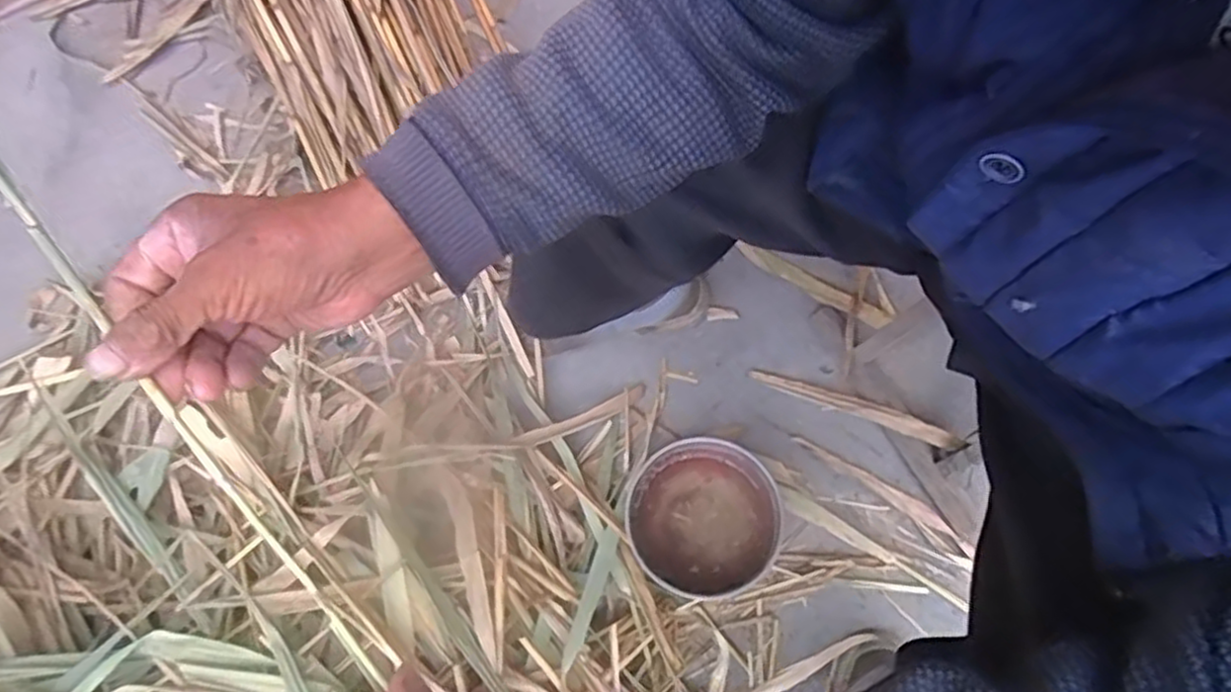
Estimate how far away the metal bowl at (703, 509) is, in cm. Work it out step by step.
Edge pixels: (703, 436), (703, 601)
Physical span: about 17.8 cm
Span in pixels = 601 - 436 = 165 px
Focal length: about 700 px
Depth = focal length * physical span / span in pixels = 700 * 17.8 / 165 = 75.5 cm
